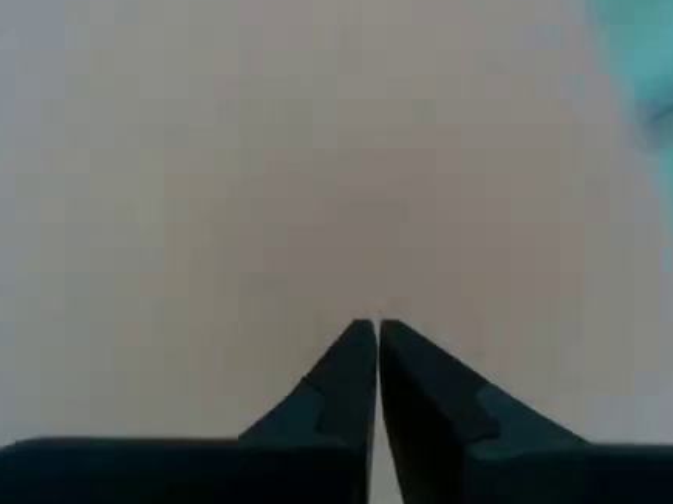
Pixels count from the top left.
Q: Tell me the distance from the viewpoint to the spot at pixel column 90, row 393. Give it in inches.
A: ~5.2 in
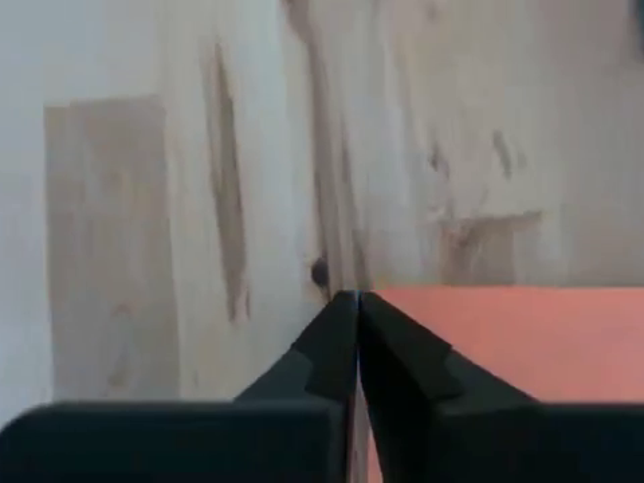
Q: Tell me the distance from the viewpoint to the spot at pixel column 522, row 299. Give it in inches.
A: ~5.5 in
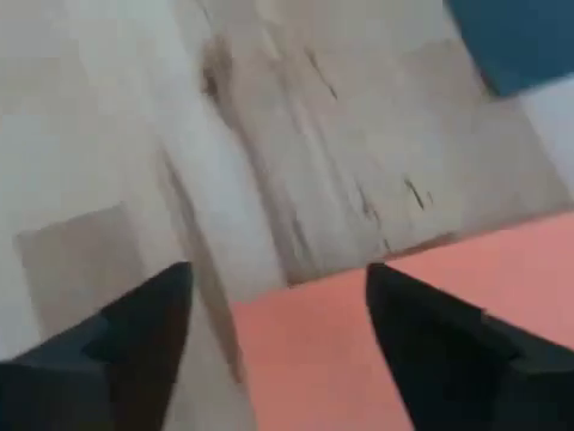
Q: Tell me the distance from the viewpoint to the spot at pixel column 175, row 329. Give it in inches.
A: ~3.3 in
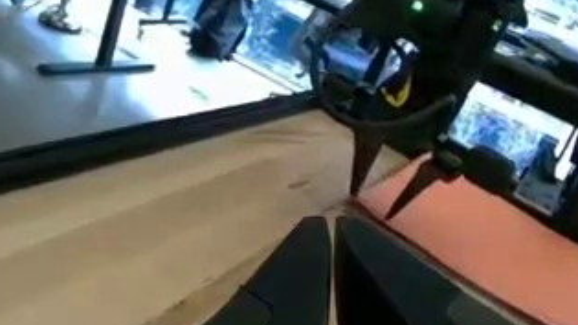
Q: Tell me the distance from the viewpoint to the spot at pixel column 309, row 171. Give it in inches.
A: ~23.5 in
